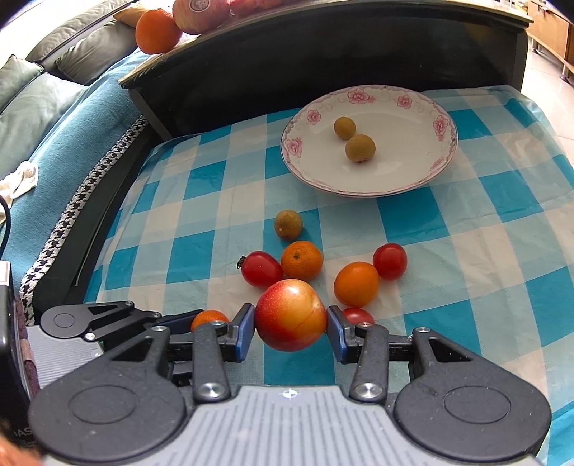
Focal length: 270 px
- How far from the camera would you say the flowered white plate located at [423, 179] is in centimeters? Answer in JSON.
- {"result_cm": 19.3}
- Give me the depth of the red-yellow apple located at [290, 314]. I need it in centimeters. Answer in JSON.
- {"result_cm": 12.7}
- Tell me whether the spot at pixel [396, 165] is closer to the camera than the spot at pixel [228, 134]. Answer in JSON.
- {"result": true}
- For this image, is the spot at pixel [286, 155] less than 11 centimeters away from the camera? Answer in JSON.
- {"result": false}
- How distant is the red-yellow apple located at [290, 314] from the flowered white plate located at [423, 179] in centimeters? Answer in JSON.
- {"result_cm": 15.5}
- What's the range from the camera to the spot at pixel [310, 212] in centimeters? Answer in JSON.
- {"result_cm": 25.6}
